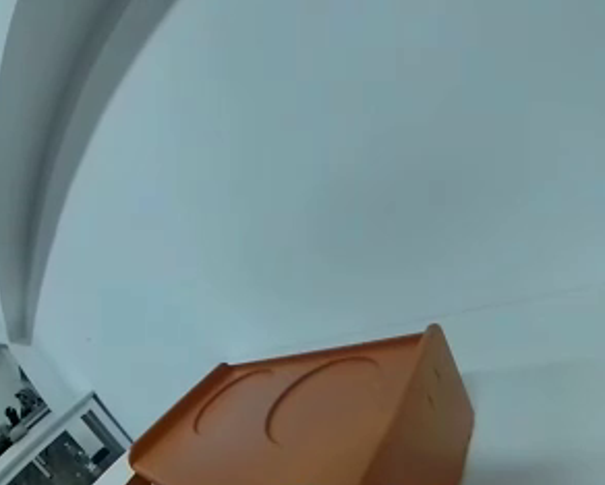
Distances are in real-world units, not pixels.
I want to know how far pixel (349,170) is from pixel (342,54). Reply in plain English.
Best guess: 125 millimeters.
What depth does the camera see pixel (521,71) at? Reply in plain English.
It's 243 millimeters away.
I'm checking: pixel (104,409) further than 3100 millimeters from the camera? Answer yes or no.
No
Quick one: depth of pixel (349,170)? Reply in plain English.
Its depth is about 368 millimeters.
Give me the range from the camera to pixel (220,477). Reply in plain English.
It's 136 millimeters away.
